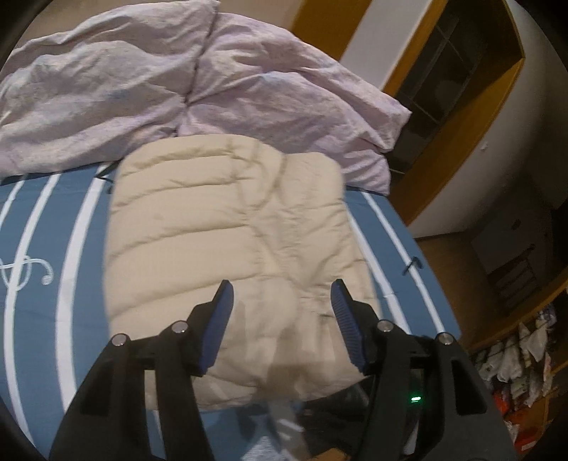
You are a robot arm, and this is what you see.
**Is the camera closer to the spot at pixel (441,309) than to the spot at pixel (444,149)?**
yep

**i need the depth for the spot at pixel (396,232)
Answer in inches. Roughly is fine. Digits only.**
21

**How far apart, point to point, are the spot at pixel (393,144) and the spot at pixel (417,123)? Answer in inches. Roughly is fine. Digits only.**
37

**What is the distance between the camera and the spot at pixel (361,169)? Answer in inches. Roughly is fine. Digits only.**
21

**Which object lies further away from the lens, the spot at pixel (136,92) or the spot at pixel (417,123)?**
spot at pixel (417,123)

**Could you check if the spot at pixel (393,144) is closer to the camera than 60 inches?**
yep

